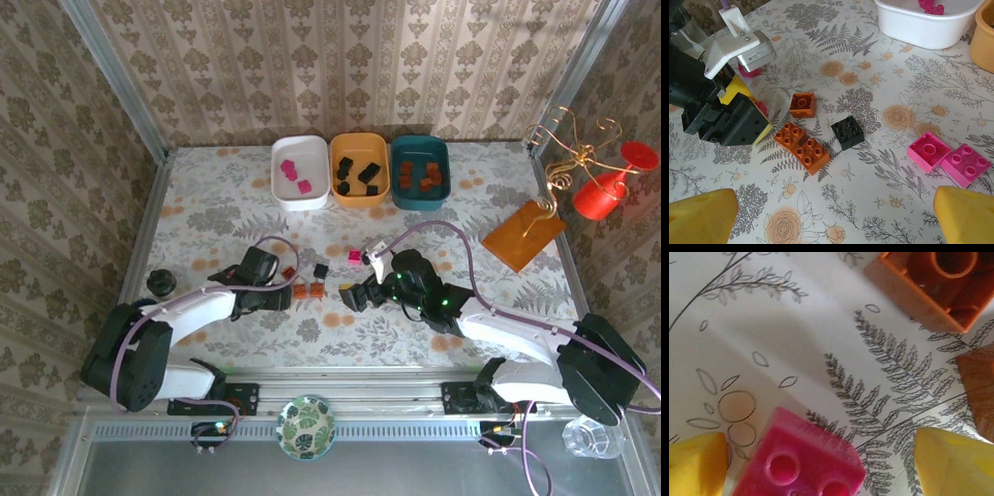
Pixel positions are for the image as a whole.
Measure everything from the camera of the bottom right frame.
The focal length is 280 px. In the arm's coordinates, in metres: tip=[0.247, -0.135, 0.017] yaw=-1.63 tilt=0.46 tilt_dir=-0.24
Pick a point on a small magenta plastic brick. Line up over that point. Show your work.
Small magenta plastic brick: at (799, 473)
Going straight down, the gripper lands at: (821, 443)
Error right in the image ≈ -0.007 m
Error up in the image ≈ -0.001 m
Image right, in the arm's axes = (cos(yaw), sin(yaw)) = (cos(-1.63), sin(-1.63)) = (-0.059, -0.998)
Image up, in the arm's axes = (-sin(yaw), cos(yaw)) = (0.998, -0.059)
Move = error right · image right + error up · image up = -0.007 · (-0.059, -0.998) + (-0.001) · (0.998, -0.059) = (-0.001, 0.007) m
Target = tip + move = (0.247, -0.135) + (-0.001, 0.007) = (0.246, -0.128) m
Distance to move = √((-0.001)² + 0.007²) = 0.007 m
Lined up before the move (within 0.02 m)? 0.007 < 0.02, so yes
